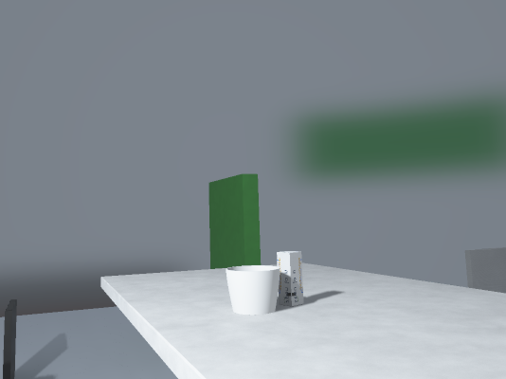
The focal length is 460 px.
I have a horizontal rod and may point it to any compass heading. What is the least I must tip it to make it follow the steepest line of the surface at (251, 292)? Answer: 81°
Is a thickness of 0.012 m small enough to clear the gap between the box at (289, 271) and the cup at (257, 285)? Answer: Yes
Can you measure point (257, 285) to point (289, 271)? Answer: 0.091 m
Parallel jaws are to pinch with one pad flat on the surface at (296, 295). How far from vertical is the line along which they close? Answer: 90°
